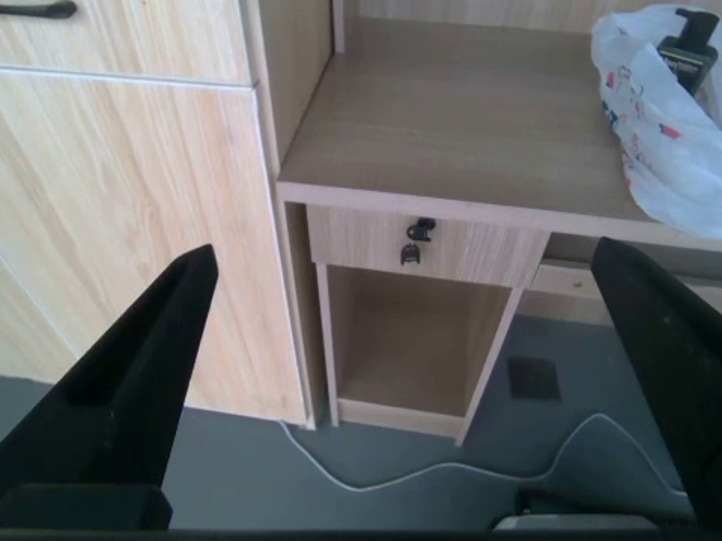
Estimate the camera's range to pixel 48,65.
481 millimetres.
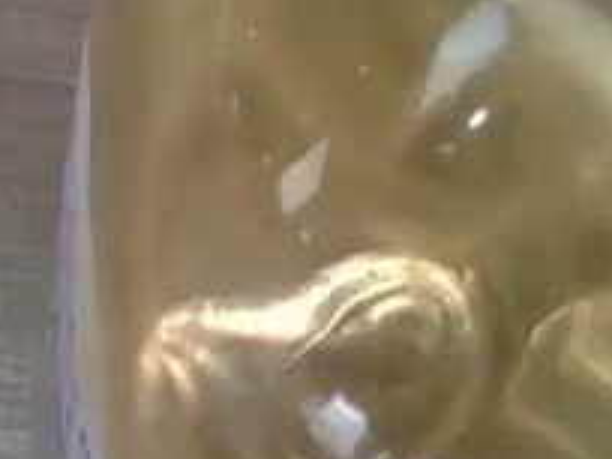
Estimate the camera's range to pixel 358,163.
235 millimetres.
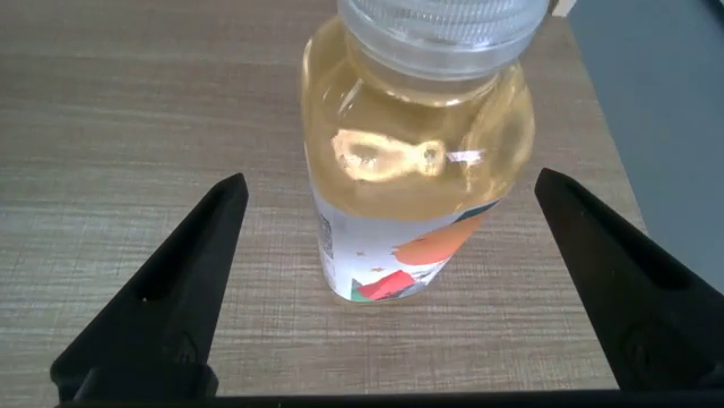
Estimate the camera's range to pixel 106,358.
61 millimetres.
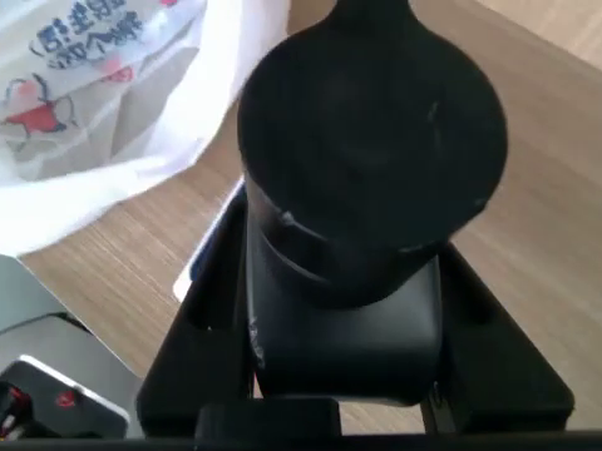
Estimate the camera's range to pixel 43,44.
349 millimetres.
